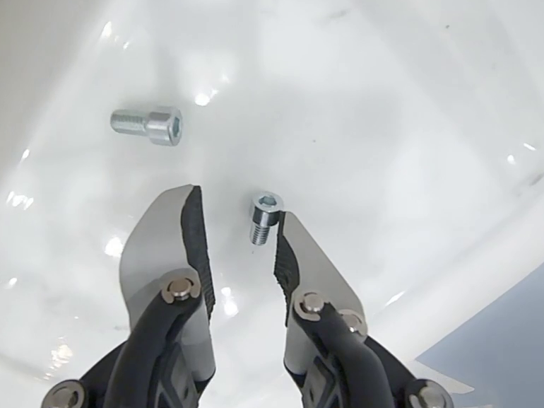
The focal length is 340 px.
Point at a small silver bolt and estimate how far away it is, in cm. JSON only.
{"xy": [263, 218], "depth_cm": 13.1}
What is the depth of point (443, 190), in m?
0.140
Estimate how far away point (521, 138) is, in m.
0.129
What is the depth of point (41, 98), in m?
0.114
